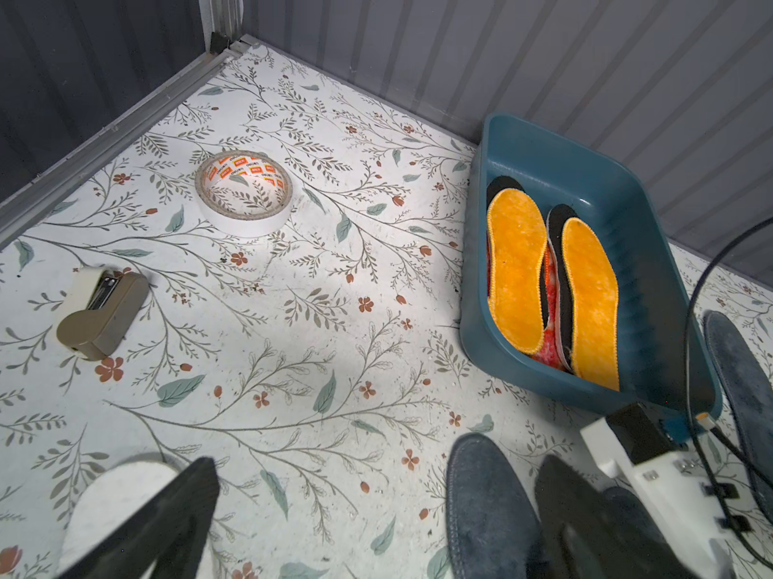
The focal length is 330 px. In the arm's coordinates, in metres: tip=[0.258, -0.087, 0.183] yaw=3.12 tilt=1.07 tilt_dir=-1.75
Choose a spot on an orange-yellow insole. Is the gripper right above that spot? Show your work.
Orange-yellow insole: pixel (593, 280)
Where the gripper would land: (309, 497)
Offset right in the image ≈ 0.302 m
Offset up in the image ≈ 0.205 m
Image right, in the arm's axes = (cos(yaw), sin(yaw)) = (cos(3.12), sin(3.12)) = (-1.000, 0.022)
Image up, in the arm's axes = (-sin(yaw), cos(yaw)) = (-0.022, -1.000)
Move = offset right × image right + offset up × image up = 0.302 × (-1.000, 0.022) + 0.205 × (-0.022, -1.000) = (-0.307, -0.198) m
New position = tip + move = (0.258, -0.087) + (-0.307, -0.198) = (-0.049, -0.285) m
Distance to move = √((-0.307)² + (-0.198)²) = 0.365 m
Lined up (within 0.02 m)? 0.365 ≥ 0.02, so no
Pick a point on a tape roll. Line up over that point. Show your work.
Tape roll: pixel (245, 198)
Where the gripper would land: (309, 497)
Offset right in the image ≈ -0.094 m
Offset up in the image ≈ 0.252 m
Image right, in the arm's axes = (cos(yaw), sin(yaw)) = (cos(3.12), sin(3.12)) = (-1.000, 0.022)
Image up, in the arm's axes = (-sin(yaw), cos(yaw)) = (-0.022, -1.000)
Move = offset right × image right + offset up × image up = -0.094 × (-1.000, 0.022) + 0.252 × (-0.022, -1.000) = (0.088, -0.254) m
New position = tip + move = (0.258, -0.087) + (0.088, -0.254) = (0.346, -0.341) m
Distance to move = √(0.088² + (-0.254)²) = 0.269 m
Lined up to begin with (within 0.02 m)? 0.269 ≥ 0.02, so no
